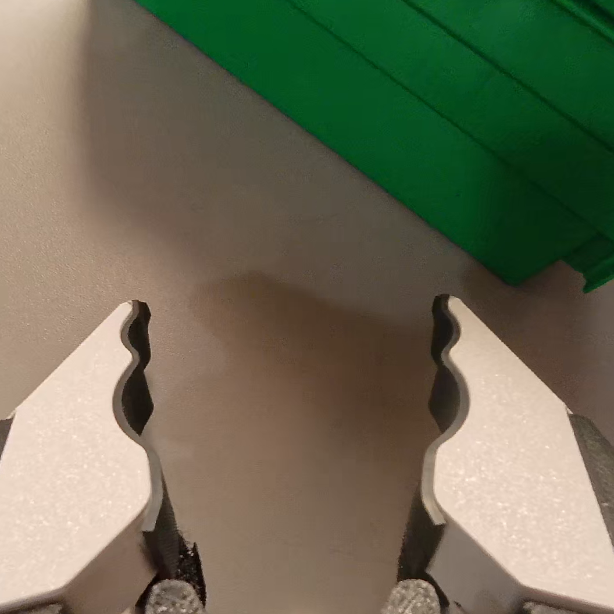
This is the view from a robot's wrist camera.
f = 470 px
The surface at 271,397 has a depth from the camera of 16.7 cm.
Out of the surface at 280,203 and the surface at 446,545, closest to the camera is the surface at 446,545.
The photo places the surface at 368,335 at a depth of 19.2 cm.
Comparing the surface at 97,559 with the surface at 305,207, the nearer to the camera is the surface at 97,559.
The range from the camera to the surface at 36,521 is 6.6 cm.
